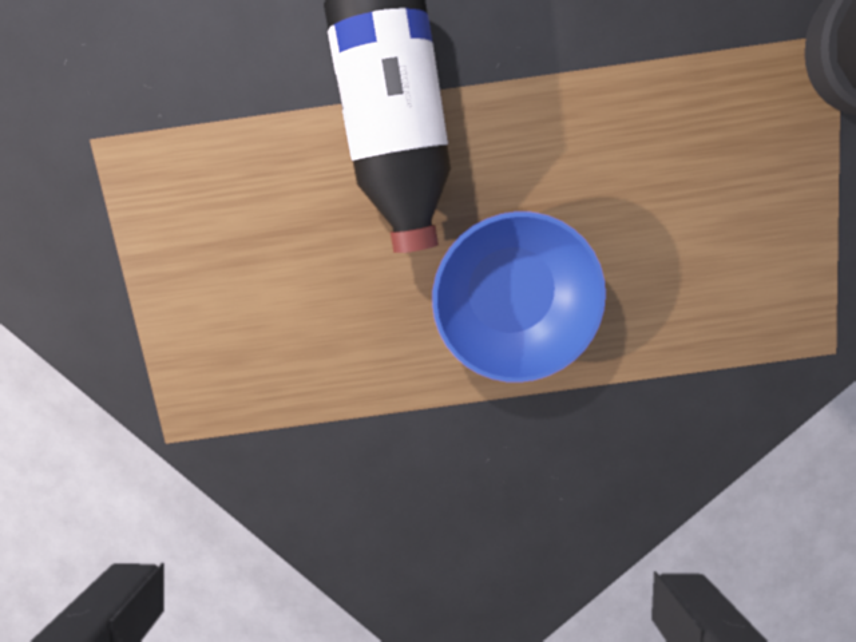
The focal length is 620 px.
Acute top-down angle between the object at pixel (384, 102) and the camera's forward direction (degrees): 5
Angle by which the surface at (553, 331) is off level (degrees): 41
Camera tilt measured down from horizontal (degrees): 77
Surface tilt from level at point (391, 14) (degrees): 17
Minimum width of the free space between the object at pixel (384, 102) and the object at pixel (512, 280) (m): 0.007
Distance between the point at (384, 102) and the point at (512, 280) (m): 0.153
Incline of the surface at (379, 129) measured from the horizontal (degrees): 18
